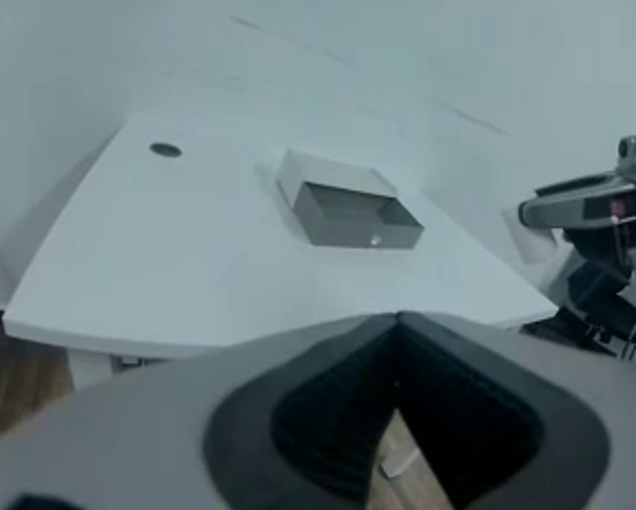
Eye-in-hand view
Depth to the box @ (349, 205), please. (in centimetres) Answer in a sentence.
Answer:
From where the picture was taken, the box @ (349, 205) is about 68.7 centimetres away.
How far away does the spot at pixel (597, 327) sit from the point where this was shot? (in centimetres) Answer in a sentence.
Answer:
Relative to the camera, the spot at pixel (597, 327) sits at a depth of 161.7 centimetres.
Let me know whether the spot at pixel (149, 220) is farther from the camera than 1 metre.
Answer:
no
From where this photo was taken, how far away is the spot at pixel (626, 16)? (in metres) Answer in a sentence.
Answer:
The spot at pixel (626, 16) is at a depth of 0.797 metres.
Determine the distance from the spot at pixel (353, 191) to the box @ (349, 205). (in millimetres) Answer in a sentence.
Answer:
The straight-line distance between the spot at pixel (353, 191) and the box @ (349, 205) is 36 millimetres.
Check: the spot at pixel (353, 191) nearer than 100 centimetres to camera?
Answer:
yes
